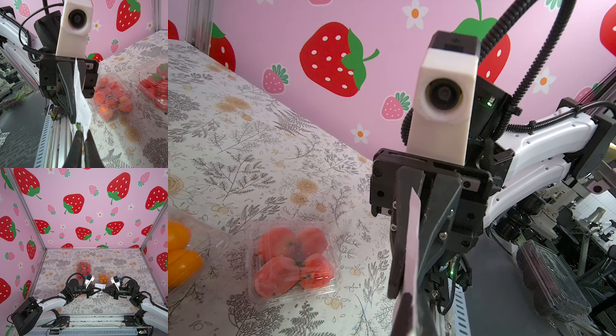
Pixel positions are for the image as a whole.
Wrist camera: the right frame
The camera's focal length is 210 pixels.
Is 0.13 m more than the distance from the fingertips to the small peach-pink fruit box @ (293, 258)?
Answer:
No
